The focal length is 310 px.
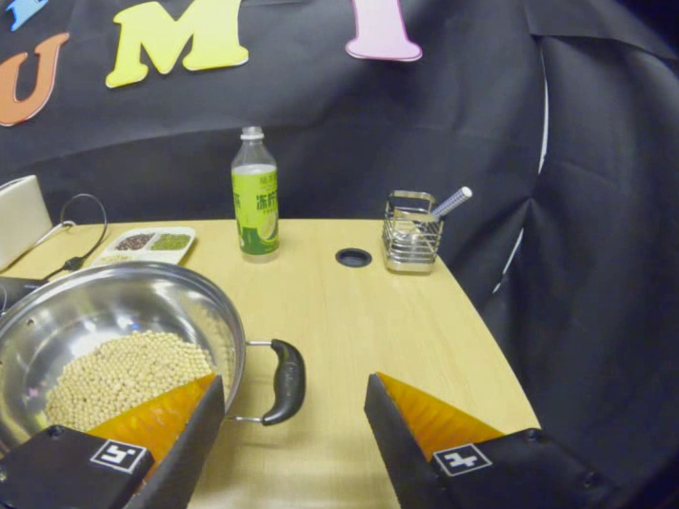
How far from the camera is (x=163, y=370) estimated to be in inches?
9.16

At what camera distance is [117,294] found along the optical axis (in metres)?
0.27

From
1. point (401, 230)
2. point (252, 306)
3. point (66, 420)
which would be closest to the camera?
point (66, 420)

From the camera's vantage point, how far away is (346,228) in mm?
565

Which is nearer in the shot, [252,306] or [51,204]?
[252,306]

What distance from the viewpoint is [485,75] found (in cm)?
56.8

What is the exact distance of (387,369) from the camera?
0.901ft

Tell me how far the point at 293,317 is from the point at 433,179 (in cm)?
54.7

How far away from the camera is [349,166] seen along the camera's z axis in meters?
0.67

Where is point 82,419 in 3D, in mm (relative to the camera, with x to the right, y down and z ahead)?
(-215, 163, 153)

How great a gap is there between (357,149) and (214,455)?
2.185ft

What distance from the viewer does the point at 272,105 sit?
57.3 cm

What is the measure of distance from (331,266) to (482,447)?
377mm

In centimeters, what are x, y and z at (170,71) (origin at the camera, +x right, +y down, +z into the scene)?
(-35.5, -47.8, 49.0)

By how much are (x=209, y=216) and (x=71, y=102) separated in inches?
20.84

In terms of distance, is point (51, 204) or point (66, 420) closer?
point (66, 420)

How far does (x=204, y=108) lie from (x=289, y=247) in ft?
1.36

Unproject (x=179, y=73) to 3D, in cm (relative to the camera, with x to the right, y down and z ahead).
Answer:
(-33.4, -46.8, 49.8)

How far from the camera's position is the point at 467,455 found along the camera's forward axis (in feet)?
0.23

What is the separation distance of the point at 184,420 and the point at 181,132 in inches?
26.54

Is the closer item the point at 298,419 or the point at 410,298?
the point at 298,419

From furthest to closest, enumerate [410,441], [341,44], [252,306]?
[341,44]
[252,306]
[410,441]

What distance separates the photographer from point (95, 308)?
25.1 centimetres
